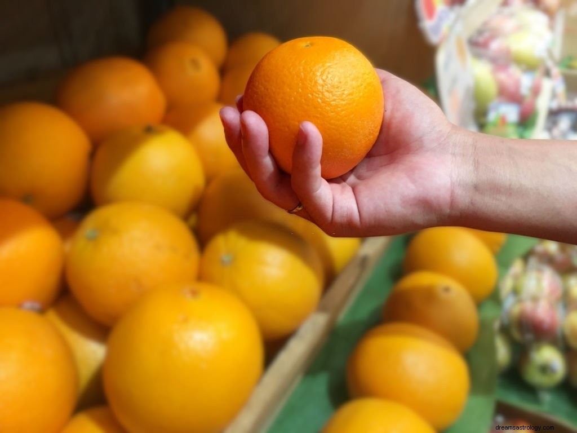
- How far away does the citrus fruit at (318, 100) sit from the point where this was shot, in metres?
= 0.468
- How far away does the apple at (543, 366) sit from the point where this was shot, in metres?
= 0.835
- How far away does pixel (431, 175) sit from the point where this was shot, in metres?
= 0.544
